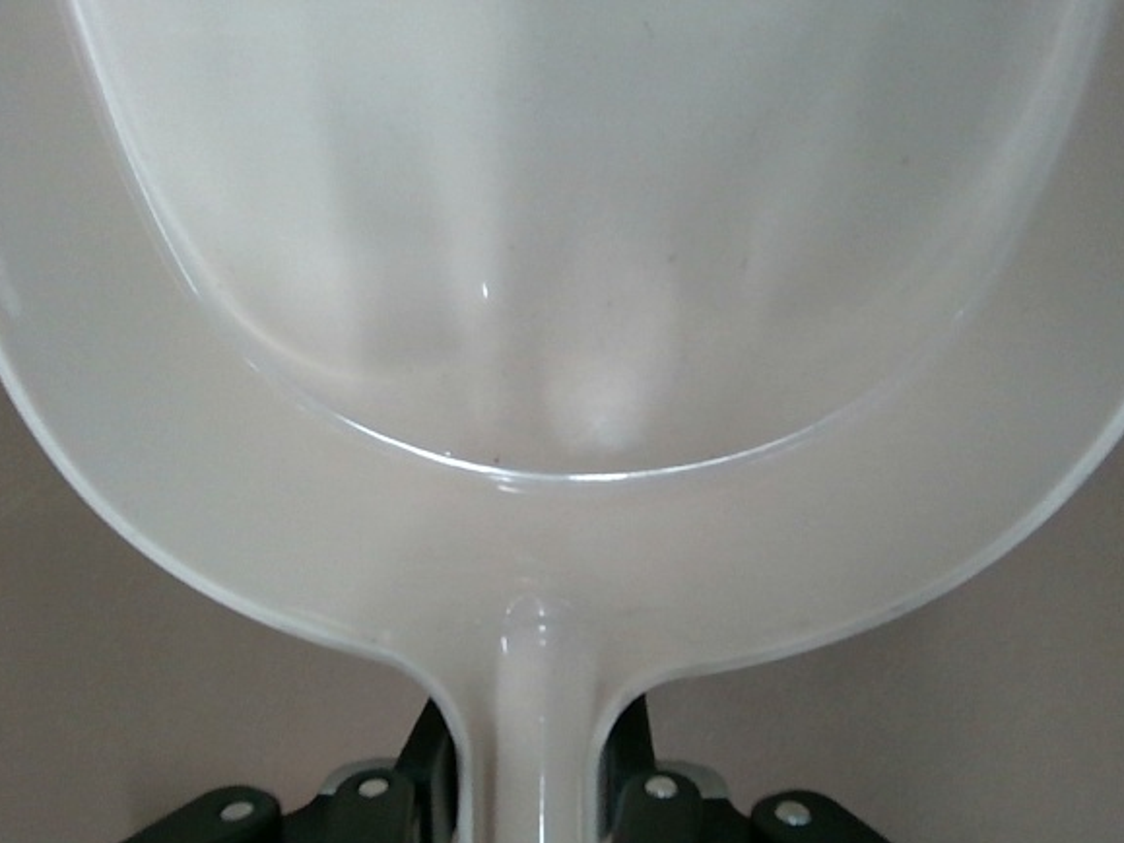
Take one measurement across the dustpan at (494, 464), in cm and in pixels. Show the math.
Physical size: about 18.8 cm
Opposite edges: (58, 464), (1091, 466)
Size in pixels = sqrt((1091 - 58)^2 + (466 - 464)^2) = 1033 px
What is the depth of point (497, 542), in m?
0.177
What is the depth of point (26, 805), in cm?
28.9
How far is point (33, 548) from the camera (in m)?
0.254
